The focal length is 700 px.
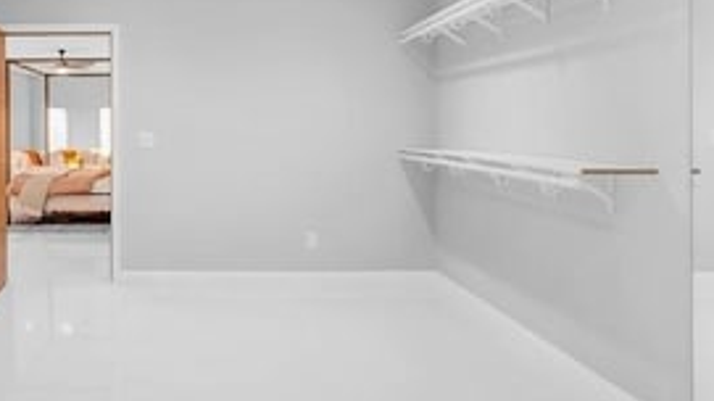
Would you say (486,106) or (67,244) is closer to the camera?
(486,106)

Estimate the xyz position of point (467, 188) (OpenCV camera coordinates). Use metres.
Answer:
(0.66, -0.09, 4.83)

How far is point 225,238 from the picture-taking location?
5.18 meters

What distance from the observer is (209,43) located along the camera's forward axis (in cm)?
498

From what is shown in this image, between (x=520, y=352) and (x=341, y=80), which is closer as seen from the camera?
(x=520, y=352)

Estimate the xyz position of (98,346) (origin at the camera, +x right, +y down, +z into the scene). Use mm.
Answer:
(-1374, 780, 3570)

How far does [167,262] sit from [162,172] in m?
0.67

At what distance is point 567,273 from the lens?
11.9 ft

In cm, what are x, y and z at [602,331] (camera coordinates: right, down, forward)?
(99, 54, 337)

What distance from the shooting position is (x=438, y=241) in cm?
538

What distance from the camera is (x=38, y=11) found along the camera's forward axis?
4.69 meters

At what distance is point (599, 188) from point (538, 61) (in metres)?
0.83

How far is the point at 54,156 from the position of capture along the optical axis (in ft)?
33.8

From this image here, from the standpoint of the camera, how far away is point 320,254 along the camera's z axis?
5315mm

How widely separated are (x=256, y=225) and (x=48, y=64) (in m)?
6.30

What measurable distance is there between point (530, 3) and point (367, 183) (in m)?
1.95

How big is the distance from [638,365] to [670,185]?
2.45ft

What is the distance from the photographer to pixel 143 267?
5.07 meters

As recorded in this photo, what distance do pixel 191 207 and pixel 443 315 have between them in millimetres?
1916

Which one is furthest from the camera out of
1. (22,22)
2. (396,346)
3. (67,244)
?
(67,244)

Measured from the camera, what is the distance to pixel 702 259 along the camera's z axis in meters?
2.67

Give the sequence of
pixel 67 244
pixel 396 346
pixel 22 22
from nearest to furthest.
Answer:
pixel 396 346, pixel 22 22, pixel 67 244
